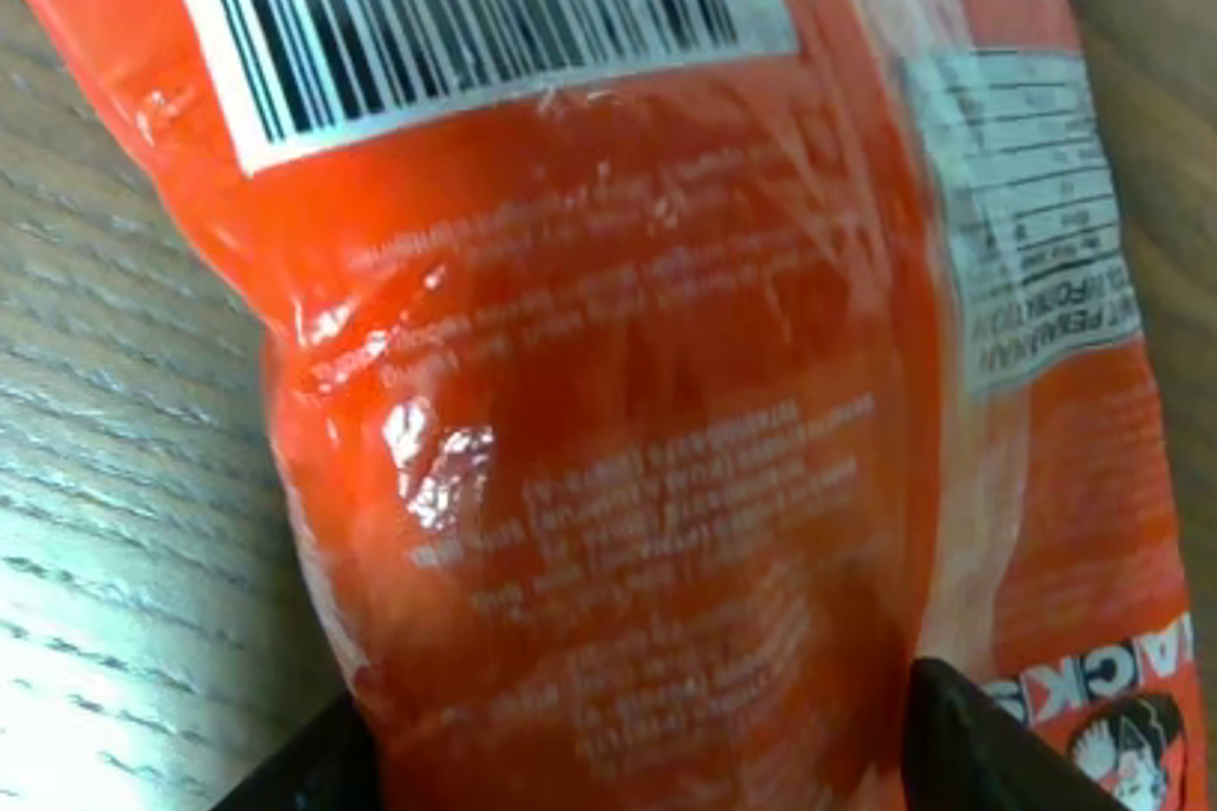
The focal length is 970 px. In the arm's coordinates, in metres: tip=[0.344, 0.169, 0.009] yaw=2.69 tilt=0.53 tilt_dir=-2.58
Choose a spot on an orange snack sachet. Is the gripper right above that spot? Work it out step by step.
Orange snack sachet: pixel (624, 159)
Where the gripper would land: (624, 759)
Error right in the image ≈ -0.007 m
Error up in the image ≈ 0.052 m
Image right, in the arm's axes = (cos(yaw), sin(yaw)) = (cos(2.69), sin(2.69)) = (-0.900, 0.436)
Image up, in the arm's axes = (-sin(yaw), cos(yaw)) = (-0.436, -0.900)
Move = error right × image right + error up × image up = -0.007 × (-0.900, 0.436) + 0.052 × (-0.436, -0.900) = (-0.016, -0.050) m
New position = tip + move = (0.344, 0.169) + (-0.016, -0.050) = (0.328, 0.119) m
Length of the move = √((-0.016)² + (-0.050)²) = 0.052 m
Lined up (within 0.02 m)? 0.052 ≥ 0.02, so no
